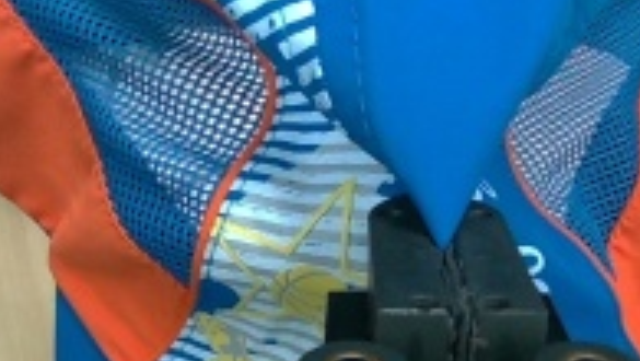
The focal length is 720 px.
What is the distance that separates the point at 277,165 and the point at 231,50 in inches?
0.82

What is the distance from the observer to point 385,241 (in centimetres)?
9.9

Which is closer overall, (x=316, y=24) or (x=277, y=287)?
(x=316, y=24)

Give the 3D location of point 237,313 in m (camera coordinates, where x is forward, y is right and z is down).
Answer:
(0.138, -0.016, 0.026)

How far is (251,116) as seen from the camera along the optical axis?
12.4 cm

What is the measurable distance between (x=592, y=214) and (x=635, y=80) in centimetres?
3.3

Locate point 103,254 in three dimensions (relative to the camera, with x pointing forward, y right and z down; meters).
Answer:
(0.150, -0.044, 0.015)

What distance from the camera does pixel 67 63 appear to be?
0.14 meters

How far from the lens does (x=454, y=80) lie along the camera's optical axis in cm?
11.3

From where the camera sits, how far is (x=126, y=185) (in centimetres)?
14.1

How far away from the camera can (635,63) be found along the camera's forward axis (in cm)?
15.4

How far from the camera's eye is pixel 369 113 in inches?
4.23

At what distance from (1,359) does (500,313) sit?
40.1cm

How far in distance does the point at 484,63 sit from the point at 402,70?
0.01m

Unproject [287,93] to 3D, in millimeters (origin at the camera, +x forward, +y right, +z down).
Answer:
(119, -5, -14)

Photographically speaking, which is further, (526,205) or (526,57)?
(526,205)

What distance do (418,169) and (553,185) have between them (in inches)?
2.04

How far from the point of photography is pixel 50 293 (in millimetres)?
433

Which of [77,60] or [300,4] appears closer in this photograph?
[300,4]

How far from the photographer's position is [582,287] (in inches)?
5.23

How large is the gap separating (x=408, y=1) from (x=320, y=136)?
2.6 centimetres
